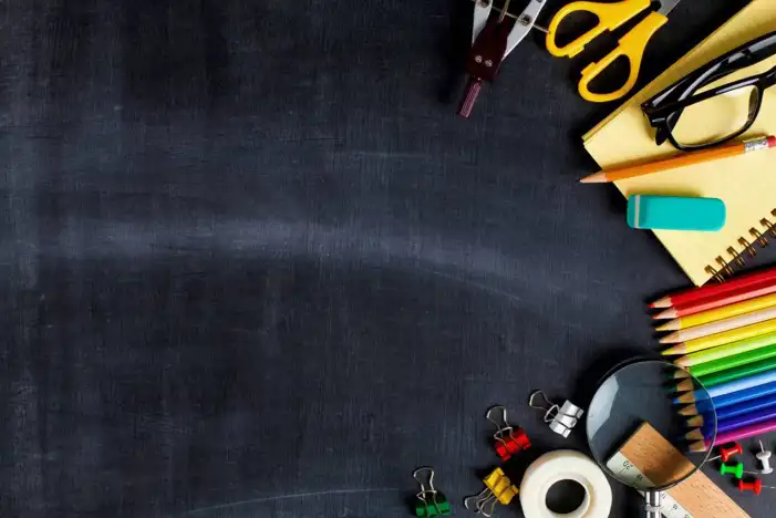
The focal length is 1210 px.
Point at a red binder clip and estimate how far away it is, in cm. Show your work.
Position in the image: (507, 435)
Edges: (492, 407), (517, 453)
Span in pixels = √((517 - 492)² + (453 - 407)²) = 52 px
Real span ≈ 2.9 cm
Depth = focal length · real span / span in pixels = 1210 · 2.9 / 52 = 67.5 cm
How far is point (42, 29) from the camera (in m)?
0.66
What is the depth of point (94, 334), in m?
0.68
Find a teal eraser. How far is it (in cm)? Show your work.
Position in the image: (675, 213)
Edges: (628, 210), (726, 216)
Span in pixels = √((726 - 628)² + (216 - 210)²) = 98 px
Real span ≈ 5.3 cm
Depth = focal length · real span / span in pixels = 1210 · 5.3 / 98 = 65.4 cm
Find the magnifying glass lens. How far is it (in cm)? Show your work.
Position in the image: (649, 425)
Edges: (643, 361), (653, 490)
Span in pixels = √((653 - 643)² + (490 - 361)²) = 129 px
Real span ≈ 7.3 cm
Depth = focal length · real span / span in pixels = 1210 · 7.3 / 129 = 68.5 cm
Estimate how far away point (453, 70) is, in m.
0.66
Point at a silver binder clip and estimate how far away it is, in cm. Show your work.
Position in the image: (557, 413)
Edges: (529, 397), (576, 425)
Span in pixels = √((576 - 529)² + (425 - 397)²) = 55 px
Real span ≈ 3.0 cm
Depth = focal length · real span / span in pixels = 1210 · 3.0 / 55 = 66.0 cm
